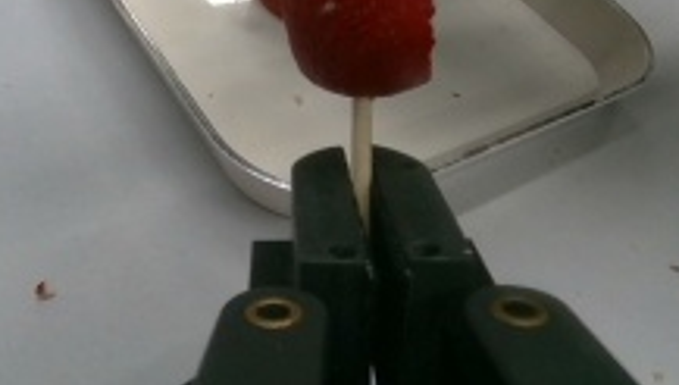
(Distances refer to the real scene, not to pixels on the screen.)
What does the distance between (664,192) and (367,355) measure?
15.4 cm

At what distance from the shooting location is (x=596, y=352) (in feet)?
0.211

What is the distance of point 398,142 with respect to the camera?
0.606 feet

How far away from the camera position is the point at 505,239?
0.577ft

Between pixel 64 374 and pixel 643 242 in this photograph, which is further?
pixel 643 242

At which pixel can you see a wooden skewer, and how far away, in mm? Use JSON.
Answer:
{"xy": [364, 126], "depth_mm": 89}

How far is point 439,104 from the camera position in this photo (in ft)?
0.649

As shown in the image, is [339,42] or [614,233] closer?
[339,42]

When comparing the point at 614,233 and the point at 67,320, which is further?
the point at 614,233

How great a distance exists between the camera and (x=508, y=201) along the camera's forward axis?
0.185m

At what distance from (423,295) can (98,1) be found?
15.9 cm

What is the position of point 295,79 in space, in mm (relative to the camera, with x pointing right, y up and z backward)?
(-13, 32, -190)

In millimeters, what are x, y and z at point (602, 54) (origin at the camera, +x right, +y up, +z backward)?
(85, 45, -228)

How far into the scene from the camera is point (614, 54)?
0.224 m

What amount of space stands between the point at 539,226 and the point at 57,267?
0.390ft

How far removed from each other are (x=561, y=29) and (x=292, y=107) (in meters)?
0.109

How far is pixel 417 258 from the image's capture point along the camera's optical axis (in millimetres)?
74

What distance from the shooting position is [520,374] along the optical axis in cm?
6.1
